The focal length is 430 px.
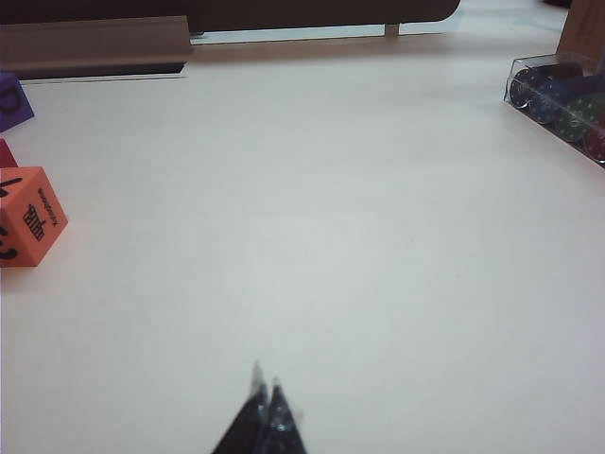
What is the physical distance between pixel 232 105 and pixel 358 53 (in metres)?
0.243

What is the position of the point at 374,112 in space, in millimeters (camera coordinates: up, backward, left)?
(127, -481, -75)

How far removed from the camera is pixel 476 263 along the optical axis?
0.287 meters

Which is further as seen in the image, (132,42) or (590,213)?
(132,42)

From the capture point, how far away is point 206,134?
1.481 ft

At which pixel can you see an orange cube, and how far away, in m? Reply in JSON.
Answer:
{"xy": [29, 216], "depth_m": 0.295}

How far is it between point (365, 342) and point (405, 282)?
0.055m

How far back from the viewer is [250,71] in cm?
60.2

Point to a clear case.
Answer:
[567,104]

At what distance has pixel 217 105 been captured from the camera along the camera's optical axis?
20.16 inches

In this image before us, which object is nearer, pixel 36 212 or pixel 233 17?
pixel 36 212

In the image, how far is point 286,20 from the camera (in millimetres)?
683

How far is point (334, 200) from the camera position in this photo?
0.350 meters

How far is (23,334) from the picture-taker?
254 mm

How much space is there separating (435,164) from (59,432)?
336mm

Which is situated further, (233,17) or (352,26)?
(352,26)

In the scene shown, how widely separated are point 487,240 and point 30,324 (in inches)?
11.83

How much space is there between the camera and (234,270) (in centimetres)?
29.0

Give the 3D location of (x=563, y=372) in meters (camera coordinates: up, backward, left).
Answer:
(-0.075, -0.222, -0.132)
